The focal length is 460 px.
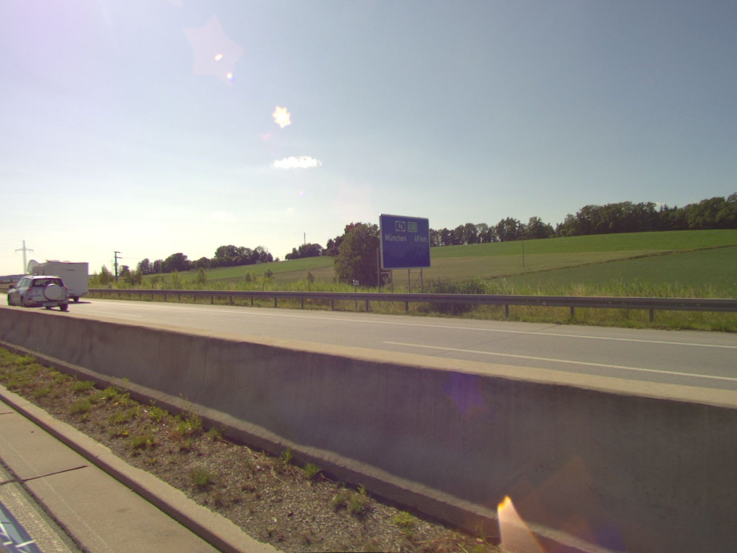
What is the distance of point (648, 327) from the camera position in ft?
39.9

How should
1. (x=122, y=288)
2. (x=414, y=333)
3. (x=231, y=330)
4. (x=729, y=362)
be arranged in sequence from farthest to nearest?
(x=122, y=288), (x=231, y=330), (x=414, y=333), (x=729, y=362)

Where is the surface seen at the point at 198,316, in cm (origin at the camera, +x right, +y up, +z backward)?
(-669, -153, -1787)

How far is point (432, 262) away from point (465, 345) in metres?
13.2

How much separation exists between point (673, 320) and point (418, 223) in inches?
479

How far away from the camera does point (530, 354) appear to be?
26.3ft

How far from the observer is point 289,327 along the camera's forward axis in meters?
13.5

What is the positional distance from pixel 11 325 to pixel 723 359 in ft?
44.5

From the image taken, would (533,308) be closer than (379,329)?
No

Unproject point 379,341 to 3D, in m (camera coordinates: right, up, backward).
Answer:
(0.23, -1.35, -9.80)

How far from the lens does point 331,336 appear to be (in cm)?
1105

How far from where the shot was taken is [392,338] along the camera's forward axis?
1053cm

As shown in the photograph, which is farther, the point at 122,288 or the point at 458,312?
the point at 122,288

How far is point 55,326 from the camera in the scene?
7780 millimetres

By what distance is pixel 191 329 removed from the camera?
12.9 metres

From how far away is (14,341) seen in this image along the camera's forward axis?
920 cm

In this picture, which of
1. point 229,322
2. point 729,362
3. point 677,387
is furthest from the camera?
point 229,322

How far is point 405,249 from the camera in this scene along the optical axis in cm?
2160

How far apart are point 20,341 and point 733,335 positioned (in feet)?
49.9

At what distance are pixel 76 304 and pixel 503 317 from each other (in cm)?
1632

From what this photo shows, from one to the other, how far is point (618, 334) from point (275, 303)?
15.9 m

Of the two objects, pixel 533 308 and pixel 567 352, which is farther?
pixel 533 308

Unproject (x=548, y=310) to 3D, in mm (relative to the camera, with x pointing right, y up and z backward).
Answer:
(6191, -1135, -16034)
